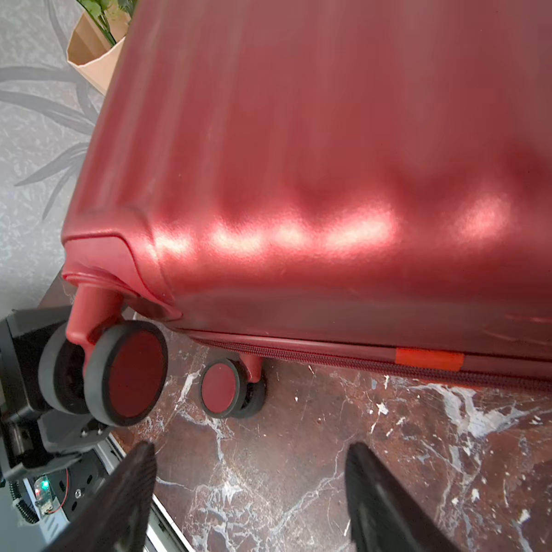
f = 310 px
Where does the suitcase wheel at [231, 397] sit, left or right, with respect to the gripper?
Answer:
left
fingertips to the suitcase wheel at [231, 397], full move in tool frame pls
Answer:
1.8 centimetres to the left; 14.8 centimetres down; 16.3 centimetres forward.
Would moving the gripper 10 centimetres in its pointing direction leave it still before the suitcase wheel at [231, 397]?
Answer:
Yep.
